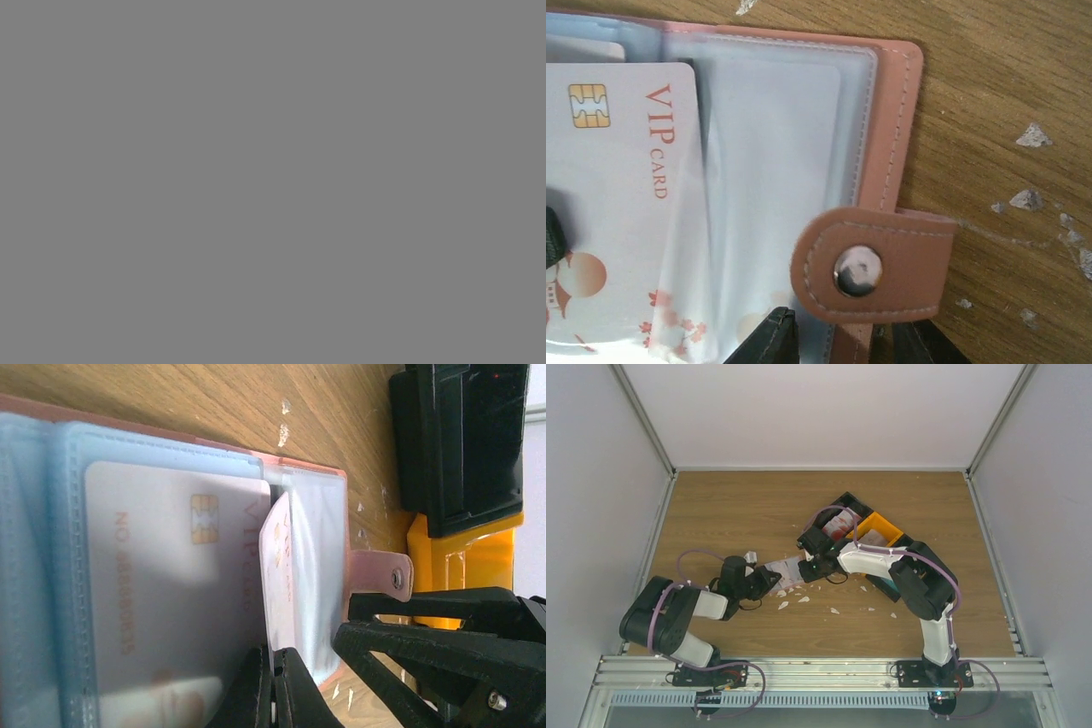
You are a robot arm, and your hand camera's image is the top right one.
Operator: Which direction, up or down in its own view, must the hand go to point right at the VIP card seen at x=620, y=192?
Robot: up
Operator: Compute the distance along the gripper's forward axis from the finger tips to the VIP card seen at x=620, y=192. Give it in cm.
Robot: 1.7
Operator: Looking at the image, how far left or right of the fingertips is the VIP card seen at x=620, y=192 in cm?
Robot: left: 6.1
